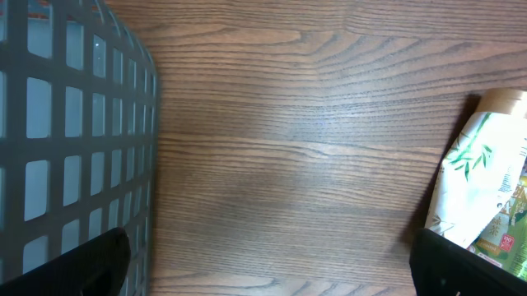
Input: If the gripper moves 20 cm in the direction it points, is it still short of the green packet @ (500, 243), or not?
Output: Nope
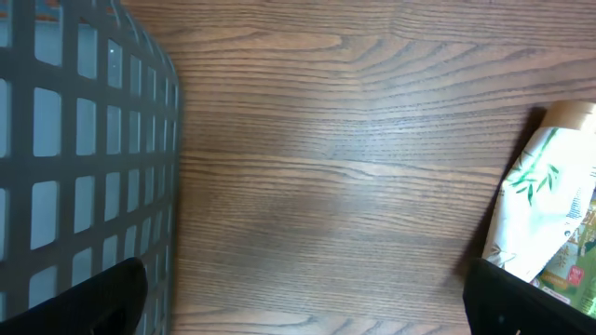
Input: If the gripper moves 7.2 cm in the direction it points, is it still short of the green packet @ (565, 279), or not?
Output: Yep
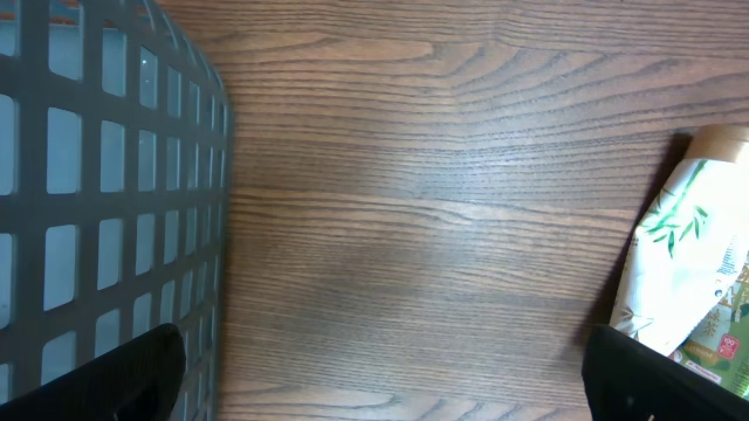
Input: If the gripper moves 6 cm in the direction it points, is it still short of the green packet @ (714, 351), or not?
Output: Yep
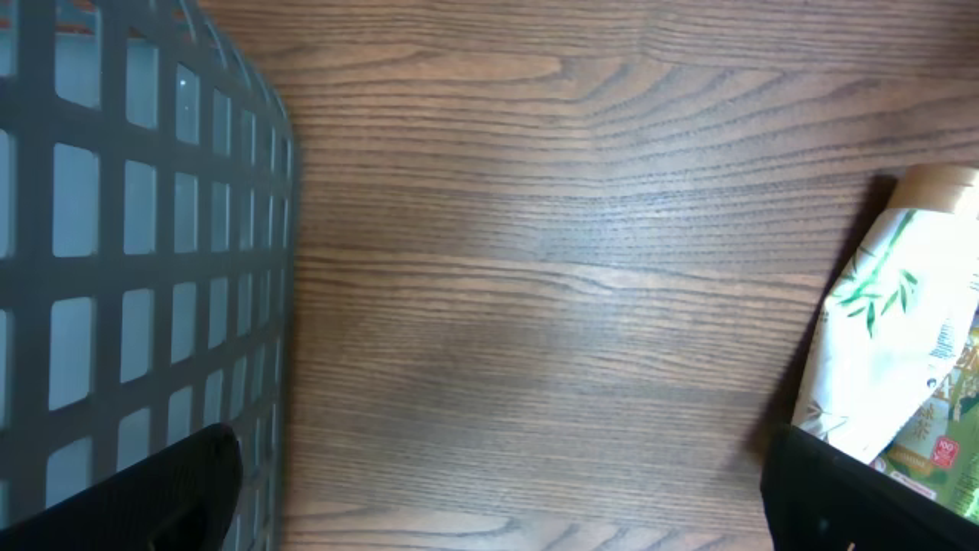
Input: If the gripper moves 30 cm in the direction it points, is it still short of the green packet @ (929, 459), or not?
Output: Nope
